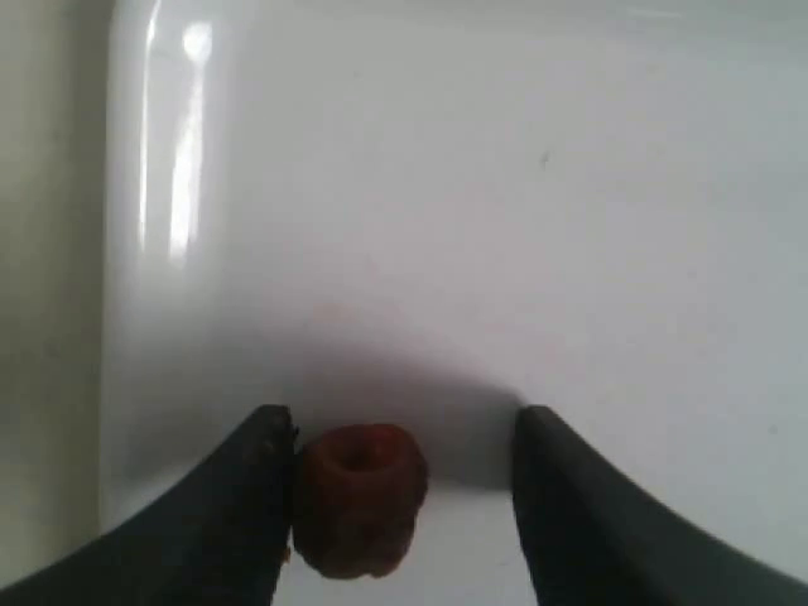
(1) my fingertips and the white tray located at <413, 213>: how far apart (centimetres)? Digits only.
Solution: 4.6
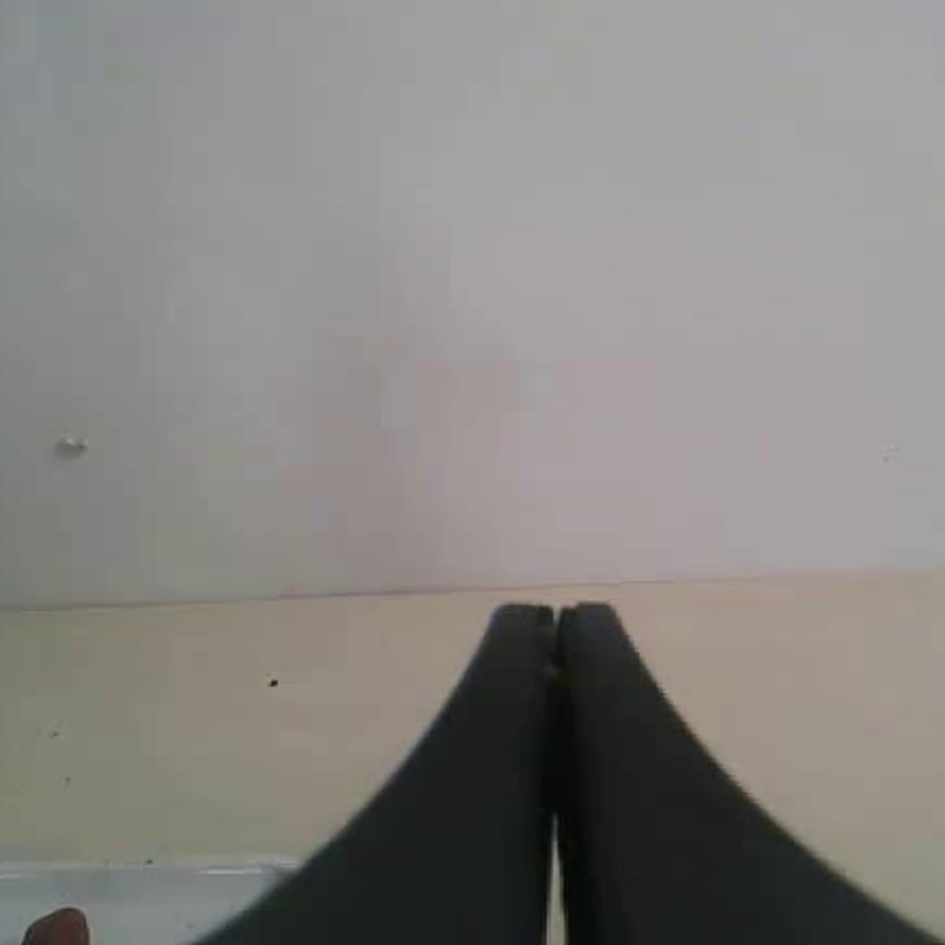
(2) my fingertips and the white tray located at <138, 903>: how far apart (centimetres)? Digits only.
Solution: 43.0
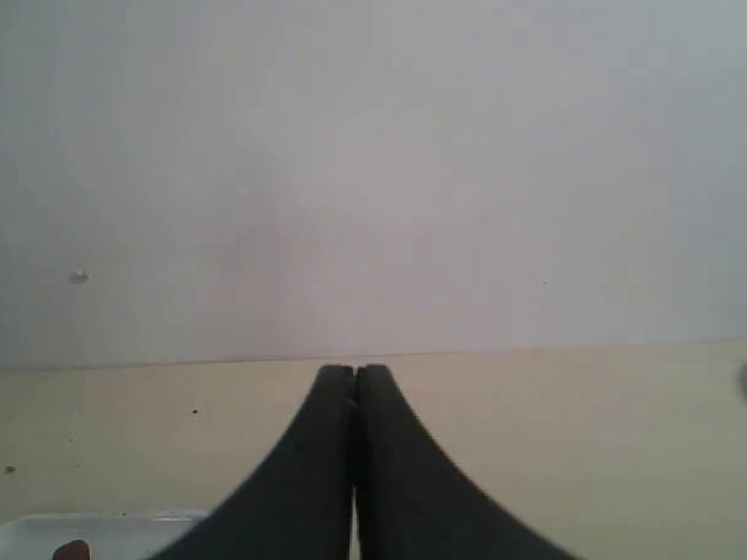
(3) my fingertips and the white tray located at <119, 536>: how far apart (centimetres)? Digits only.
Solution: 43.1
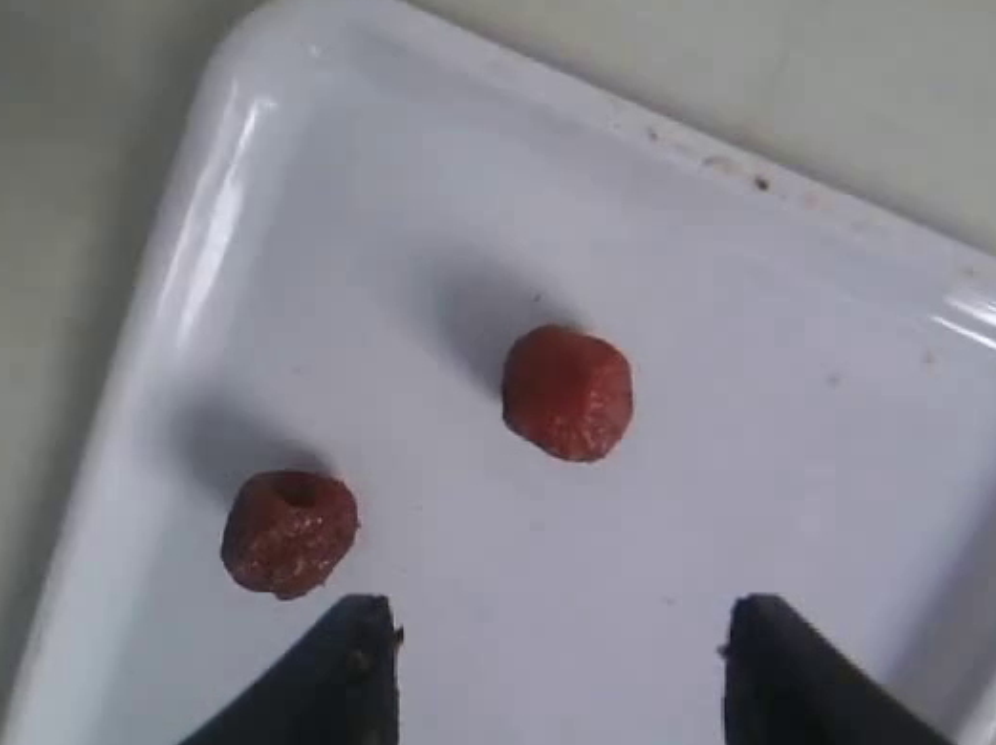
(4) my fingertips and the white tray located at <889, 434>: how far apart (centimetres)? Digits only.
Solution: 9.2
